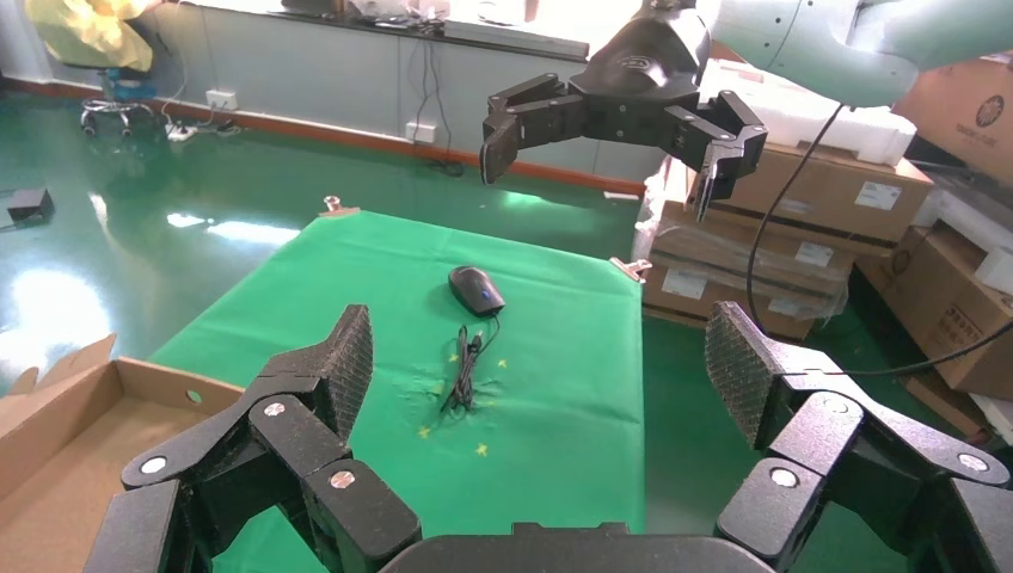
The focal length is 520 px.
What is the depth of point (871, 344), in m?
2.017
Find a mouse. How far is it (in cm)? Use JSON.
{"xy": [477, 290], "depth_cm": 76.1}
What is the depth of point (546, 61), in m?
2.641
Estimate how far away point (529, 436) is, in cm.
58.2
